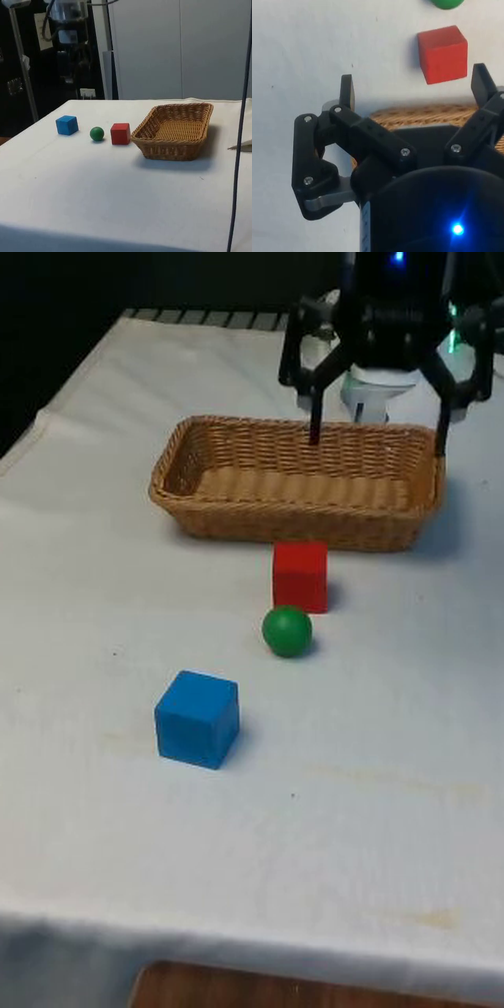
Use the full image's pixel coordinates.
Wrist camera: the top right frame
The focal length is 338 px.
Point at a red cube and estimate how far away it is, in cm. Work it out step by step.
Position in the image: (442, 54)
Edge pixels: (438, 28), (448, 81)
Span in pixels = sqrt((448 - 438)**2 + (81 - 28)**2) = 54 px
Actual span ~ 6.7 cm
Distance = focal length * actual span / span in pixels = 338 * 6.7 / 54 = 41.9 cm
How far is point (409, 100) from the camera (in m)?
0.49
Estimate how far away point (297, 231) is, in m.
0.67
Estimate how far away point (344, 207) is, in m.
0.63
